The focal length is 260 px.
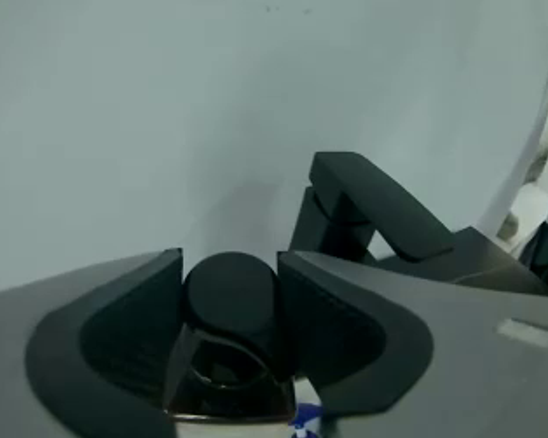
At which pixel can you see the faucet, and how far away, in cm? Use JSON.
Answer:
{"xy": [383, 206], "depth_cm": 14.3}

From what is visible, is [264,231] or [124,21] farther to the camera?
[264,231]

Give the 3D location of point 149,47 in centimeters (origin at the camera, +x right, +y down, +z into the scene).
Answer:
(-7.6, -10.2, 12.5)

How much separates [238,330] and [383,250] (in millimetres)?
330

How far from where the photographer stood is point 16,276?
0.626 feet

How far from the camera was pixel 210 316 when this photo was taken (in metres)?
0.092

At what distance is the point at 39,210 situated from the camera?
0.162 m

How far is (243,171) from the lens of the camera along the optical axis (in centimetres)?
21.2

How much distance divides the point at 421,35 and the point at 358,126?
11.4cm

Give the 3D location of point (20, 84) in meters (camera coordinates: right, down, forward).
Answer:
(-0.159, -0.072, 0.104)

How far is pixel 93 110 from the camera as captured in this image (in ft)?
0.445

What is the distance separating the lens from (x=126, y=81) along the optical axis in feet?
0.435

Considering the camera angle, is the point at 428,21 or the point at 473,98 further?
the point at 473,98

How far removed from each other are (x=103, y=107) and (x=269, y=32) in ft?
0.414

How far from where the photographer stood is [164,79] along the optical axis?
14.2 cm

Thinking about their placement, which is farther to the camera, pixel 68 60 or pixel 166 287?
pixel 68 60

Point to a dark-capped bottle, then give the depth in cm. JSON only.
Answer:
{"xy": [234, 311], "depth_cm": 9.5}

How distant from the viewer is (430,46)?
21.3 cm

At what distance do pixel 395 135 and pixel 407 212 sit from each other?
15.7 cm
